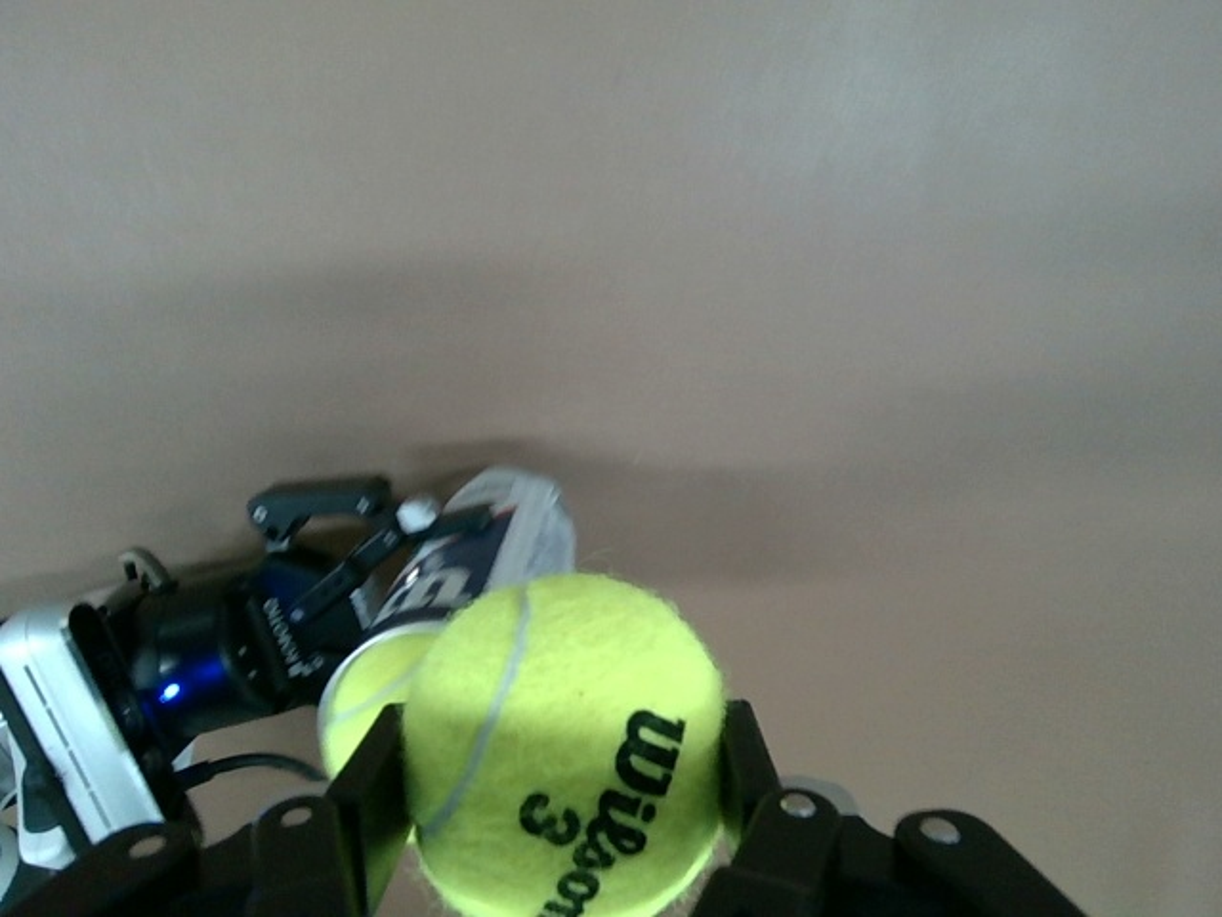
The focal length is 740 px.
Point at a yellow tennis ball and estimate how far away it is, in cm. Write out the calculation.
Location: (566, 705)
Edges: (405, 745), (718, 745)
Apparent size = 718 - 405 = 313 px
Actual size: about 5.6 cm
Distance from the camera = focal length * actual size / apparent size = 740 * 5.6 / 313 = 13.2 cm
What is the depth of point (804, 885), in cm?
9.1
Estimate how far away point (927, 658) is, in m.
0.481
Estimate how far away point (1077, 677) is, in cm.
48.8
